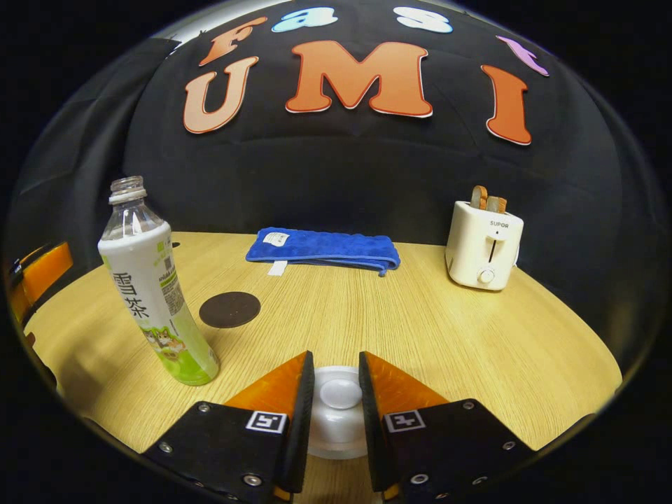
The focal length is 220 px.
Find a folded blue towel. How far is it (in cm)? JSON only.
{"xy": [323, 249], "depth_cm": 52.5}
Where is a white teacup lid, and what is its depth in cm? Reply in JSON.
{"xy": [340, 394], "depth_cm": 10.7}
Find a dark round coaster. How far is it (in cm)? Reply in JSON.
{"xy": [229, 309], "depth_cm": 31.5}
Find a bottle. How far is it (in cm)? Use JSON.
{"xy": [152, 287], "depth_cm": 11.7}
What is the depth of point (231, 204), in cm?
66.2
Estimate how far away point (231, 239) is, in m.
0.659
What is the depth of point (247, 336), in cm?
26.2
